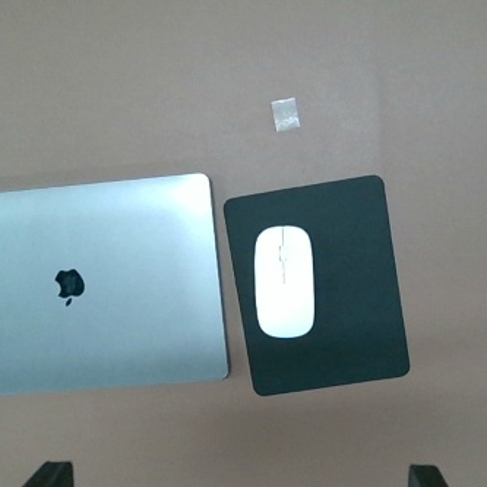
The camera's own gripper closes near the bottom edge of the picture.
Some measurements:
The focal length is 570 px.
hmm, the mouse... left of my hand or right? Reply in plain English.
The answer is right.
wrist camera vertical offset from the gripper axis to the mouse
(in cm) A rough figure will do. Reply in plain English.
The mouse is 1 centimeter up.
If the end effector travels 55 centimeters straight along where it's pointed, does it stop short of the mouse?
no
